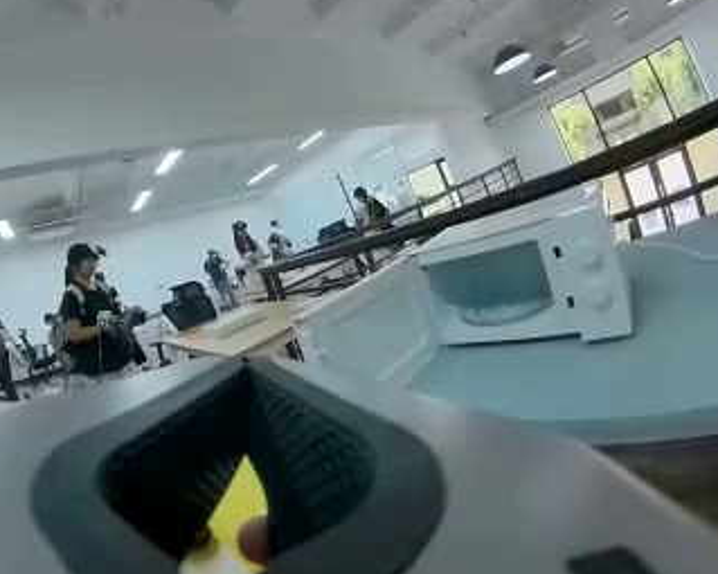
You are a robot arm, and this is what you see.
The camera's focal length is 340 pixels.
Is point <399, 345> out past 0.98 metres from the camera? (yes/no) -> No
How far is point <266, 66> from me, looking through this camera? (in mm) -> It's roughly 2892 millimetres from the lens.
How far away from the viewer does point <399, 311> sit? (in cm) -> Approximately 78.9 centimetres.
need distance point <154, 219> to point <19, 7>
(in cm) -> Roughly 380.8 centimetres.
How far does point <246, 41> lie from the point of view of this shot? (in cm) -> I'd say 272.7 centimetres.
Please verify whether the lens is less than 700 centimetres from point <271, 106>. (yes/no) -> Yes
